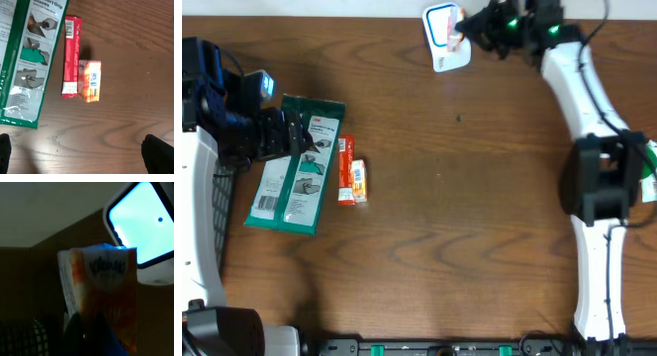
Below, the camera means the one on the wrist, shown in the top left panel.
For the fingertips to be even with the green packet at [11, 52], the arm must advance 19.1 centimetres.
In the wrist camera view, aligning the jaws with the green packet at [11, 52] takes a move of 10.7 centimetres left and 0.8 centimetres up.
